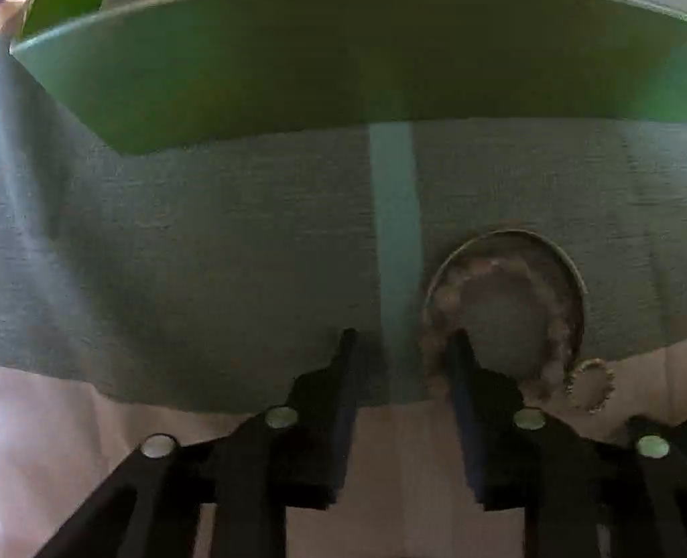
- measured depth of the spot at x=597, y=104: 0.127 meters
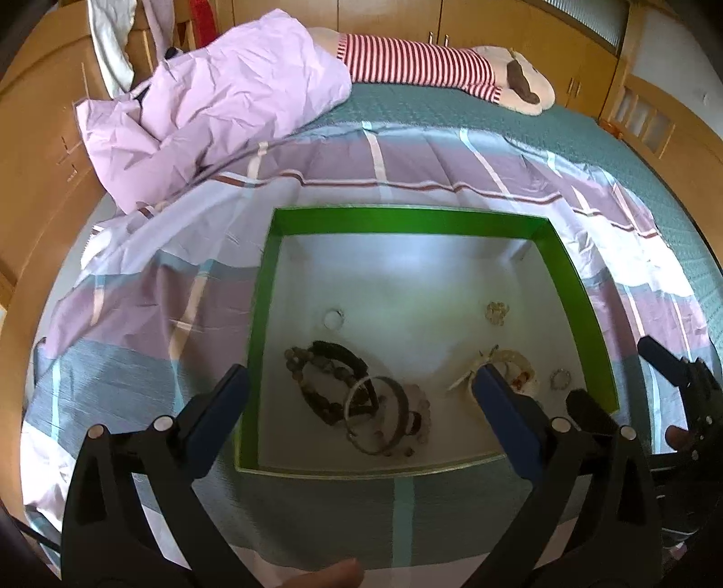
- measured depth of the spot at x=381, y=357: 0.231 meters
